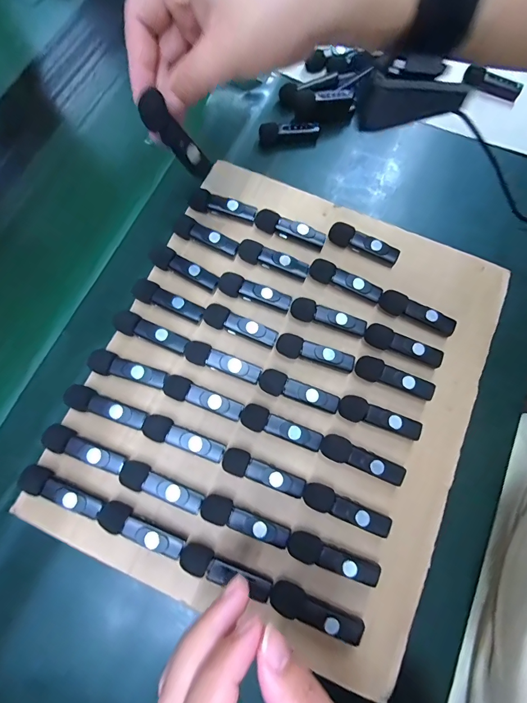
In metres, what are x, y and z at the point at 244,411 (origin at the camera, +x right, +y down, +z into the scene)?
(-0.015, 0.047, 0.274)

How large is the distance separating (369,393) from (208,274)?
170 mm

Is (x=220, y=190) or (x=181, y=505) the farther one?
(x=220, y=190)

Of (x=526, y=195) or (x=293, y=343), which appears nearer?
(x=293, y=343)

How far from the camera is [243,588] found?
16.4cm

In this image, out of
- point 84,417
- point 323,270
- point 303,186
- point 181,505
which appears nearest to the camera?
point 181,505

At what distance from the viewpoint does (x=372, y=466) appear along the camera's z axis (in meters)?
0.262

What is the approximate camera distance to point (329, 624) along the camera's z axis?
0.761 feet

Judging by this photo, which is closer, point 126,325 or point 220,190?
point 126,325

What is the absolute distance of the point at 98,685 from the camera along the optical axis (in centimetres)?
26.9

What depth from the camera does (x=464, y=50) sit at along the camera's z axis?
8.66 inches

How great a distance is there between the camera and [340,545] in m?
0.260

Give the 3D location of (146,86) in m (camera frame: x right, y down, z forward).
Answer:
(-0.071, -0.160, 0.213)

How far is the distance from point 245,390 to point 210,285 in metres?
0.094

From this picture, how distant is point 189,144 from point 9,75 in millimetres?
548

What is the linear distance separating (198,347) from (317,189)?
0.780 ft

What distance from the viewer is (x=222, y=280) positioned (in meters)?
0.302

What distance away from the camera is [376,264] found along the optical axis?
32.1 centimetres

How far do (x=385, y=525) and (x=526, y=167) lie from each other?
1.284 feet

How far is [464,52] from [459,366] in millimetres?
216

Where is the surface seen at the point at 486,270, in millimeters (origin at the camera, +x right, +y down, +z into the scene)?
(202, -73, 319)

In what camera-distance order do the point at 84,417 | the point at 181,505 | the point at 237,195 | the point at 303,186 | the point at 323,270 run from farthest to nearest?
the point at 303,186 → the point at 237,195 → the point at 323,270 → the point at 84,417 → the point at 181,505

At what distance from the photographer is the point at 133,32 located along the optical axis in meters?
0.198
